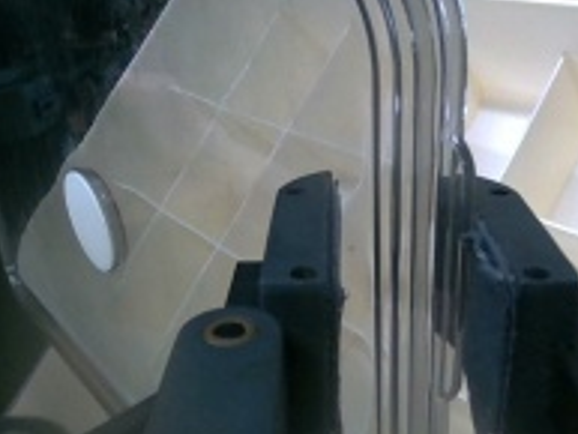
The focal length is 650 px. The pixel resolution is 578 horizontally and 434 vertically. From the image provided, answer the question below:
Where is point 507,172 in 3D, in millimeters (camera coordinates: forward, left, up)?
(229, -79, 16)

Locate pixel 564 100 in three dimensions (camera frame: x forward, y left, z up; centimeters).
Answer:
(23.8, -10.5, 4.4)

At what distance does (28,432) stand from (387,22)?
6.3cm

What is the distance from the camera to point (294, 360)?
0.078m

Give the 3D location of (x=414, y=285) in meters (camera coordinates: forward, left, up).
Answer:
(0.096, -0.019, -0.010)

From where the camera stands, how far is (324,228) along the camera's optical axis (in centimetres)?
9.0

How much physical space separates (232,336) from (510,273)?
33 millimetres

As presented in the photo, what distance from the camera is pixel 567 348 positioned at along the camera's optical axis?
0.075 meters

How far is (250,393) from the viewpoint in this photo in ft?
0.203

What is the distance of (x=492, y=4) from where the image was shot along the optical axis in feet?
0.763

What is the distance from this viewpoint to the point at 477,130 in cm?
29.5

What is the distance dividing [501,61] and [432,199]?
0.633ft

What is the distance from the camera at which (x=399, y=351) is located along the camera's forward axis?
0.102 m

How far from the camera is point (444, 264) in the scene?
3.73 inches

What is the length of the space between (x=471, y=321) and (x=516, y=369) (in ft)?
0.039

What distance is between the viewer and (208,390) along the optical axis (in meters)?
0.063

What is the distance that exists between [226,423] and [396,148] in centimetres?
4.8
